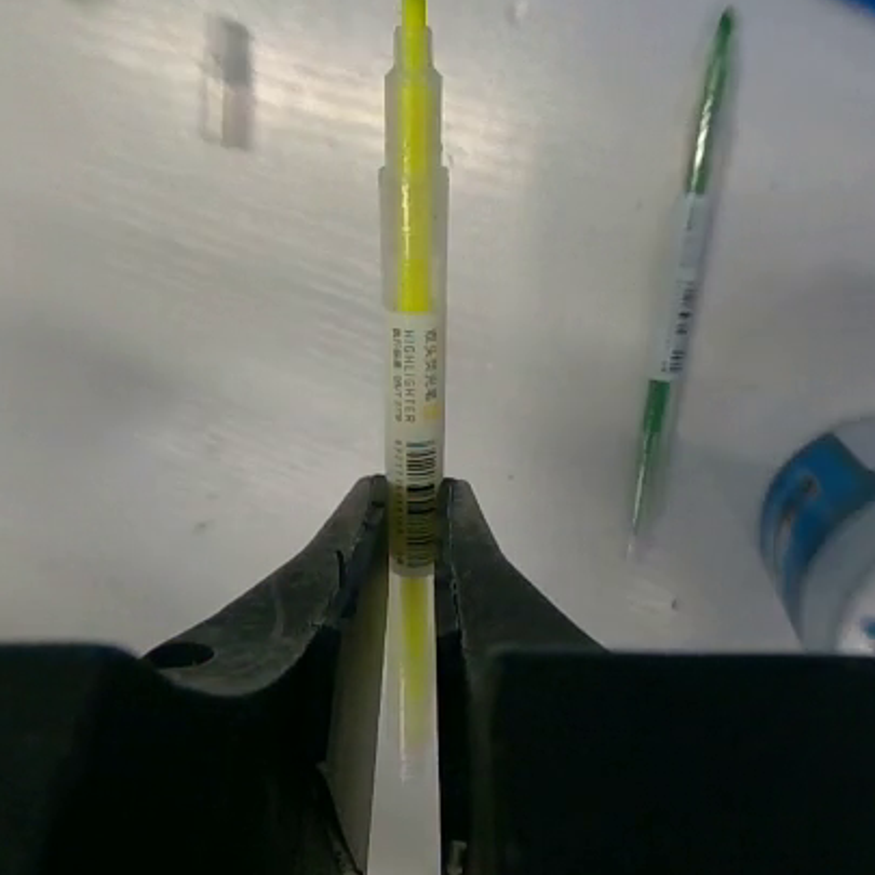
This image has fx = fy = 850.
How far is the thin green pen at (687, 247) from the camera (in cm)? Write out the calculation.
True size ≈ 13.8 cm
Opposite edges: (642, 529), (727, 9)
Size in pixels = √((727 - 642)² + (529 - 9)²) = 527 px
Depth = focal length · true size / size in pixels = 850 · 13.8 / 527 = 22.3 cm
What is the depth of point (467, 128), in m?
0.225
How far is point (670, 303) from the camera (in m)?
0.225
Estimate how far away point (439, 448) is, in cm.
13.4
